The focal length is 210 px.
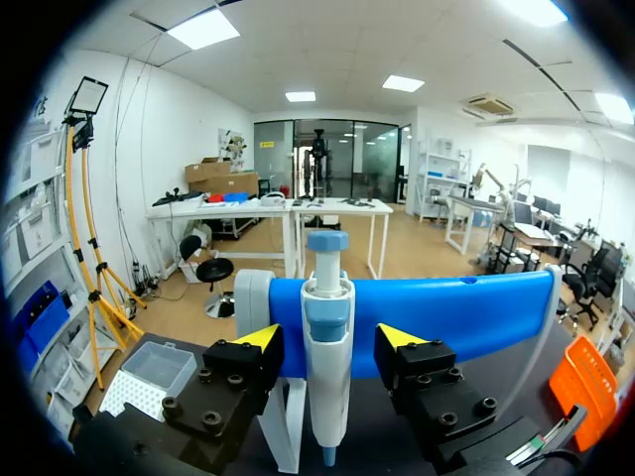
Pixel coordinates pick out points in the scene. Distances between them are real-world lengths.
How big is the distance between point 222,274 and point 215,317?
0.388m

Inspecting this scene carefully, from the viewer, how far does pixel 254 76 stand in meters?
2.374

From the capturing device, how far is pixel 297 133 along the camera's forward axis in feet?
16.340

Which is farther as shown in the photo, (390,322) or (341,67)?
(341,67)

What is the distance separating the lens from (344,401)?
0.094m

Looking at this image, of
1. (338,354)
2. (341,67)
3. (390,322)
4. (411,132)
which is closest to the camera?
(338,354)

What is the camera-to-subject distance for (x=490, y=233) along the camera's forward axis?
269.1 cm

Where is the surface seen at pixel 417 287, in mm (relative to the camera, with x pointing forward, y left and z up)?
(120, -55, -24)

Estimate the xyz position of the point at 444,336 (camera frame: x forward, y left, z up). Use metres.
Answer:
(0.120, -0.079, -0.061)

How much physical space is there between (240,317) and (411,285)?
0.104 m

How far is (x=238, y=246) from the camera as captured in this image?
9.033ft

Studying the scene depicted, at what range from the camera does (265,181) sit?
3.958 meters

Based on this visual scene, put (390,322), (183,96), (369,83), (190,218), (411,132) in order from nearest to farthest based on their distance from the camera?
(390,322), (190,218), (183,96), (369,83), (411,132)

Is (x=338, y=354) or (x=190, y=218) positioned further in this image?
(x=190, y=218)

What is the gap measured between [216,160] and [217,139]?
0.498 m

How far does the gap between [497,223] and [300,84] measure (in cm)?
375.4

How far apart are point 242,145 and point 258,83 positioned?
1.760m

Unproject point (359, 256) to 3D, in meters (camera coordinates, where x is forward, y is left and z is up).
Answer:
(2.550, -0.383, -0.097)

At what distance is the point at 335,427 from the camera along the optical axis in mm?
94

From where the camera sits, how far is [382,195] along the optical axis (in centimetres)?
555.2

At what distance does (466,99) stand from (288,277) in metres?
4.085

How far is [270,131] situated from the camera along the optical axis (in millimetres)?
4937

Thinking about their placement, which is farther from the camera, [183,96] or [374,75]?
[374,75]
